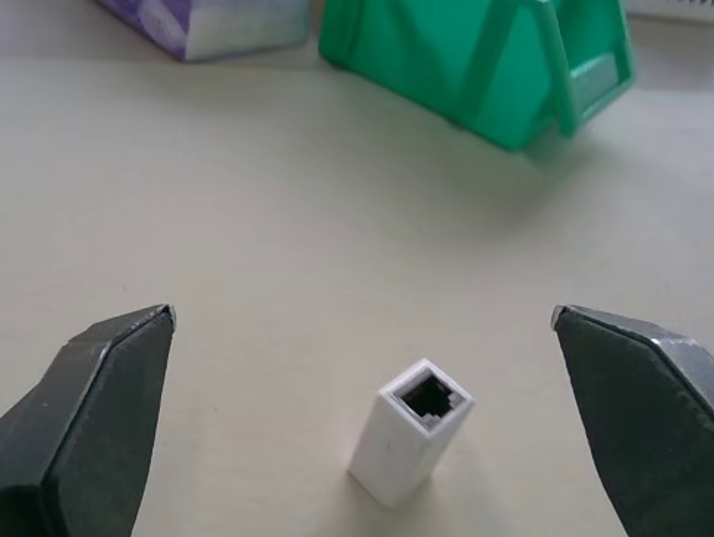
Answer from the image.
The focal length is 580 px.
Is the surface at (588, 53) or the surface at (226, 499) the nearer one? the surface at (226, 499)
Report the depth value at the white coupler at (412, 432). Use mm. 129 millimetres
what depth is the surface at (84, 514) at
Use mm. 62 millimetres
